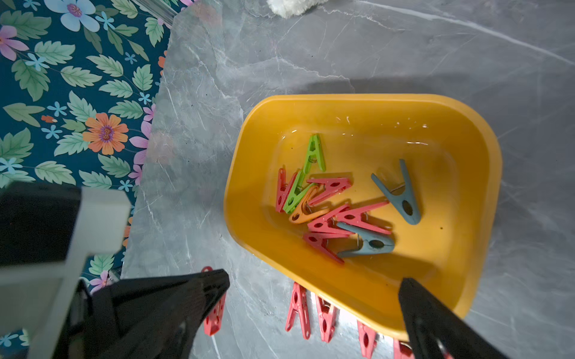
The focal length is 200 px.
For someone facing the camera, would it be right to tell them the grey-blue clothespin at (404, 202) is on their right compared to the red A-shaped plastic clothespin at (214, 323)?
No
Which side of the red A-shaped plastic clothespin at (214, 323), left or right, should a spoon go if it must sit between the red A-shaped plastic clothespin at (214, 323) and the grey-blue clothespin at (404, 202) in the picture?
Right
